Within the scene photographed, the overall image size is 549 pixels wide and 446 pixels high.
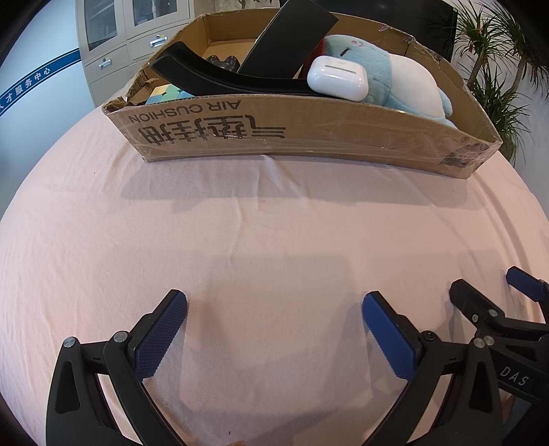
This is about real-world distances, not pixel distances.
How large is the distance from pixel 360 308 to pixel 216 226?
116 millimetres

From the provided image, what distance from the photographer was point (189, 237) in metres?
0.151

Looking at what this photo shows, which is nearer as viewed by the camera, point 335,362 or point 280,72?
point 335,362

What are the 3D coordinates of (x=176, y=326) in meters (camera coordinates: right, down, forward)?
(-0.052, 0.052, 0.098)

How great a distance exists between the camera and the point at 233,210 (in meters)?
0.166

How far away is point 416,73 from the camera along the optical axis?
0.137 meters

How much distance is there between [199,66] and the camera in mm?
117

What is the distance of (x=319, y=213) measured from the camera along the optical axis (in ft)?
0.536

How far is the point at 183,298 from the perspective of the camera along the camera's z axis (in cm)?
11.2

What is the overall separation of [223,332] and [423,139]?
223mm

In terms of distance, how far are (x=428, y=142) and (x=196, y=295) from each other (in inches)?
9.18

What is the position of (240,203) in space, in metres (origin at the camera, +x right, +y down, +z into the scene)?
(-0.026, -0.021, 0.170)

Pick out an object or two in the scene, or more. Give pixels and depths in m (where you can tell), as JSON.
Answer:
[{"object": "pastel cube", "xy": [167, 95], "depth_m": 0.158}, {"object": "cardboard box", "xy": [301, 130], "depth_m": 0.162}, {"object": "white earbud case", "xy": [338, 77], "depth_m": 0.114}, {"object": "black flat panel", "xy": [291, 35]}]

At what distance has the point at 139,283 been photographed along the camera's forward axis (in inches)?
5.02

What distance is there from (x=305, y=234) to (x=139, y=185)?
0.171m

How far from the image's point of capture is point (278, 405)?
0.087 m

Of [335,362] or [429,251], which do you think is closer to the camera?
[335,362]
